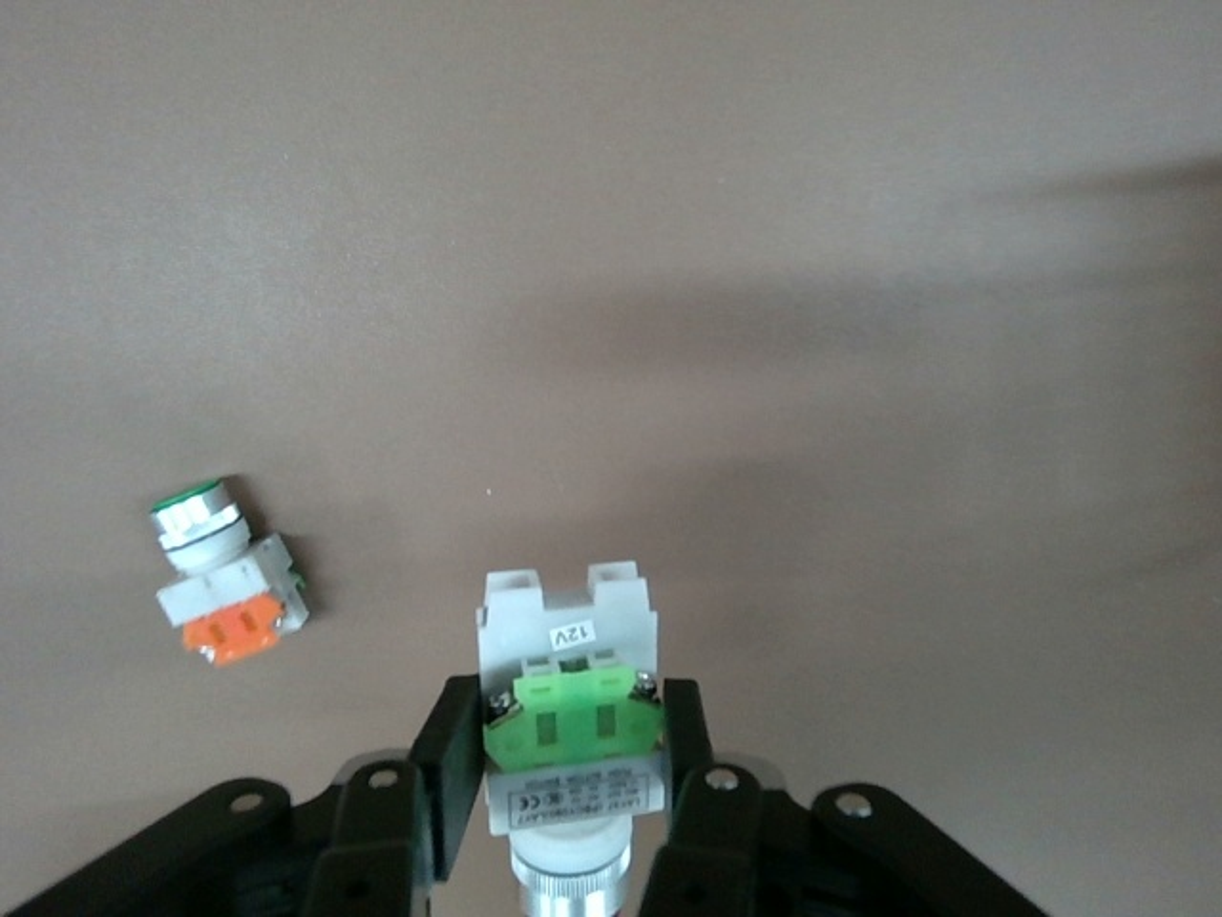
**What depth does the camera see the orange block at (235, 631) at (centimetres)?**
26.4

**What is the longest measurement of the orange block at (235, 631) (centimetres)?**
3.4

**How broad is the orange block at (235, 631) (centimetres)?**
1.9

